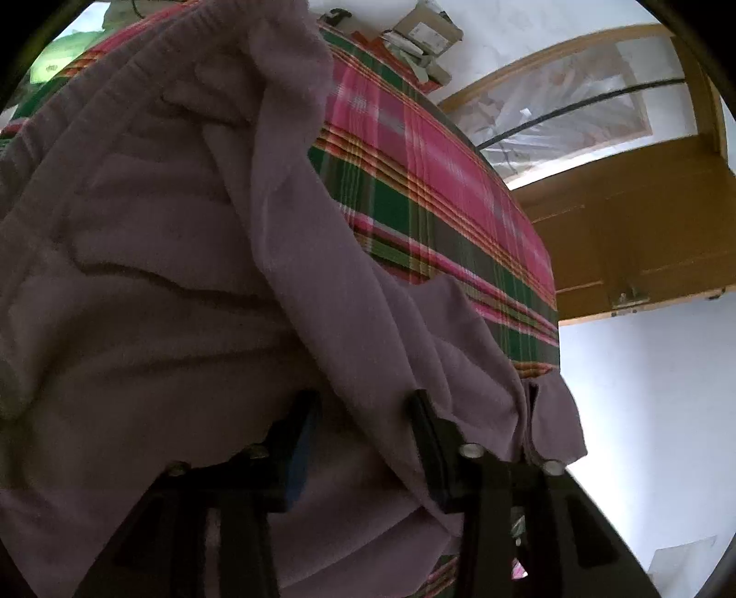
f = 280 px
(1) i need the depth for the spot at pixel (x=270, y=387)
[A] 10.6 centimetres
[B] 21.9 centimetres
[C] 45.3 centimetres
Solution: [A] 10.6 centimetres
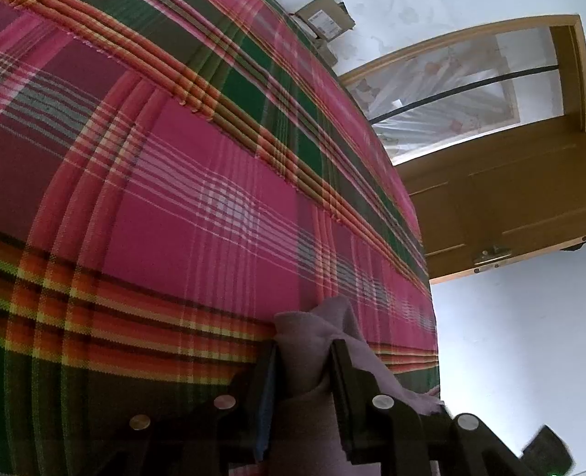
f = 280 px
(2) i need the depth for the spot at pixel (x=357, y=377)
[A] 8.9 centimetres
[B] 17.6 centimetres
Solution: [A] 8.9 centimetres
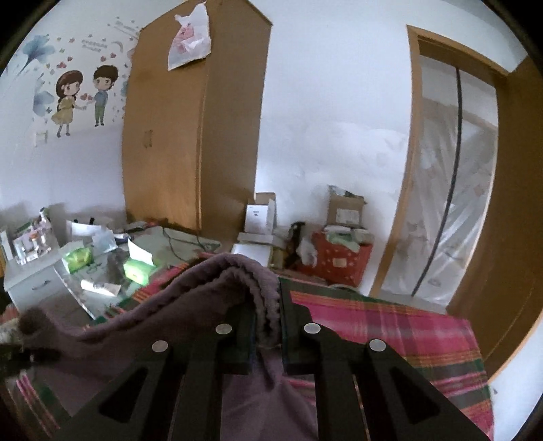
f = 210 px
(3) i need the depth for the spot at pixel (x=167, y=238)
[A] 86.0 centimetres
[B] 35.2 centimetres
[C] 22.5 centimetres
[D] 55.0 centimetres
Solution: [A] 86.0 centimetres
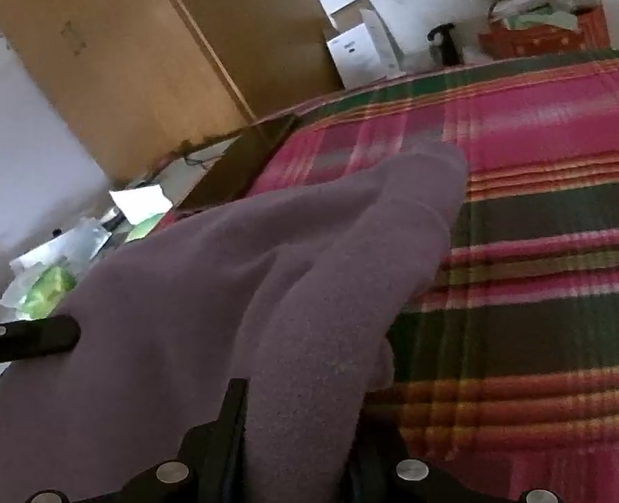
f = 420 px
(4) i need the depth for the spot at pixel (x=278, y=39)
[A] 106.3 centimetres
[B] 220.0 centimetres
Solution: [A] 106.3 centimetres
